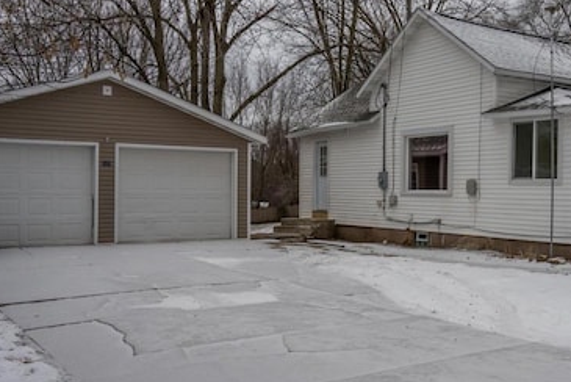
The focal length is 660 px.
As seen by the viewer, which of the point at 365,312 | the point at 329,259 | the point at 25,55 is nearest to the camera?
the point at 25,55

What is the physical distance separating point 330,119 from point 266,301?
11.3 meters

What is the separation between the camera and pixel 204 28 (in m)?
21.4

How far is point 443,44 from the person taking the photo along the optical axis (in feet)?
50.1

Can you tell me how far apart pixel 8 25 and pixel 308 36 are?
829 inches

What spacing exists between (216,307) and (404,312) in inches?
86.7

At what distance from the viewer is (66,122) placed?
15.1m

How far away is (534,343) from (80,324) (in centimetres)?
454

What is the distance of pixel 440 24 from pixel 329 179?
616 centimetres

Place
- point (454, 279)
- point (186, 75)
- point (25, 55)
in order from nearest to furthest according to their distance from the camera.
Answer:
point (25, 55) → point (454, 279) → point (186, 75)

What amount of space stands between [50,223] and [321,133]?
26.1ft

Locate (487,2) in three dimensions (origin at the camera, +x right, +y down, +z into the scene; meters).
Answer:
(8.01, -7.50, 25.53)

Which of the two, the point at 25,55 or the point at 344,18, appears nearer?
the point at 25,55

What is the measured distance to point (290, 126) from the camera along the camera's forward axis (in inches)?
1298

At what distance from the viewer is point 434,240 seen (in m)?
15.4

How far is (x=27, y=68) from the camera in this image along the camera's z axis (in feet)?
24.7

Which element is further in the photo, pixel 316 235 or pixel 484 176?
pixel 316 235

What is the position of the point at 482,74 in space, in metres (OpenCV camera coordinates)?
(4.34, -2.57, 14.16)

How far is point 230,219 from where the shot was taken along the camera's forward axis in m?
17.1

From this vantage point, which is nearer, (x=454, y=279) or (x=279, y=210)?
(x=454, y=279)

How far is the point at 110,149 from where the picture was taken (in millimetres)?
15520

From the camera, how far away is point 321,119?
19.6m

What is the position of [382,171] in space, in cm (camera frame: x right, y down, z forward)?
(253, -51, 1699)
